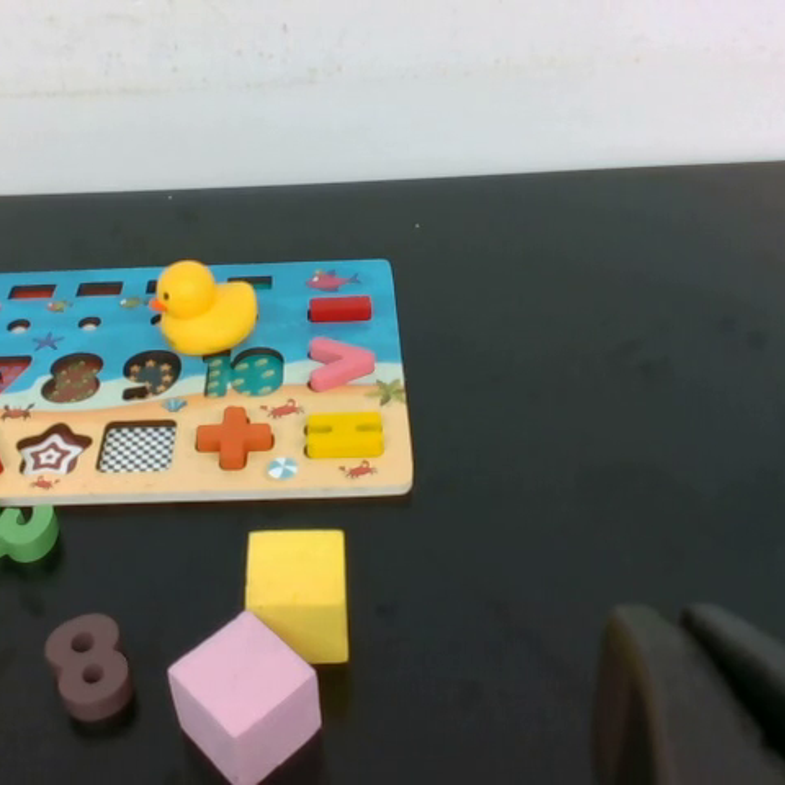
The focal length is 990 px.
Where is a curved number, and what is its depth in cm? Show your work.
Pixel: (92, 671)
Endpoints: (75, 619), (103, 718)
Size in the image = √((103 − 75)² + (718 − 619)²) = 103 px
Real size ≈ 4.0 cm
Distance = focal length × real size ÷ size in the image = 990 × 4.0 ÷ 103 = 38.4 cm
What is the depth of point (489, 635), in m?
0.370
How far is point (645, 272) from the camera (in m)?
0.544
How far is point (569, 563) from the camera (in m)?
0.393
